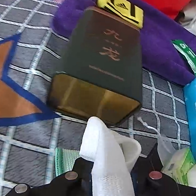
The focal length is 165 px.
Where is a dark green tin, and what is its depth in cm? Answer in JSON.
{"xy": [100, 66], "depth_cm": 13.3}
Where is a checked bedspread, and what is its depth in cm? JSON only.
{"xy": [13, 147], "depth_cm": 12.4}
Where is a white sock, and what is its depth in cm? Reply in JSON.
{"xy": [108, 173], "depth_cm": 6.9}
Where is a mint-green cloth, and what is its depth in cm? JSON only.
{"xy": [64, 159], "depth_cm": 13.9}
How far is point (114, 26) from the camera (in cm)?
17.3
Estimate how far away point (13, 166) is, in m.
0.116
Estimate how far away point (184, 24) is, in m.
0.422
